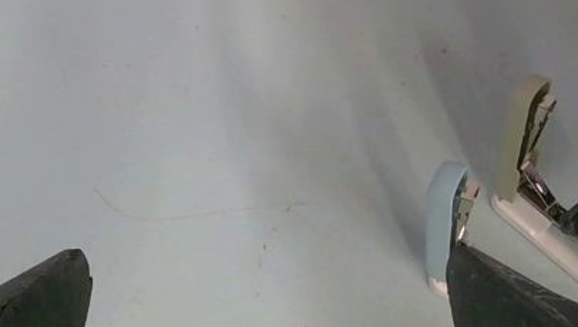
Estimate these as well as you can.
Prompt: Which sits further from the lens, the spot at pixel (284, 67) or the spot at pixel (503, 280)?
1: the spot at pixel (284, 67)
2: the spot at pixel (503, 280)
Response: 1

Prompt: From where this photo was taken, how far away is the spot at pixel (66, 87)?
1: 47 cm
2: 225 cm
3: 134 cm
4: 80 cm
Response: 1

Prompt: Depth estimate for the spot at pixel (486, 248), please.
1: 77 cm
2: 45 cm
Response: 2

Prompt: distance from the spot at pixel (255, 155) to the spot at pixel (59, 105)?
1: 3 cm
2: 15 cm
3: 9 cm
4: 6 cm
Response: 2

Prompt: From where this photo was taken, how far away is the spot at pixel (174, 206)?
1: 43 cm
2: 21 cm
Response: 1

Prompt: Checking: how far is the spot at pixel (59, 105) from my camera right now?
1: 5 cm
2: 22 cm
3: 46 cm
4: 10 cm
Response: 3

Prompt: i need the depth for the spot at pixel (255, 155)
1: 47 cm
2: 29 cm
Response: 1

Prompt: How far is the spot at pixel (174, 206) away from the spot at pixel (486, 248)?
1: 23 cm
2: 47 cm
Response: 1

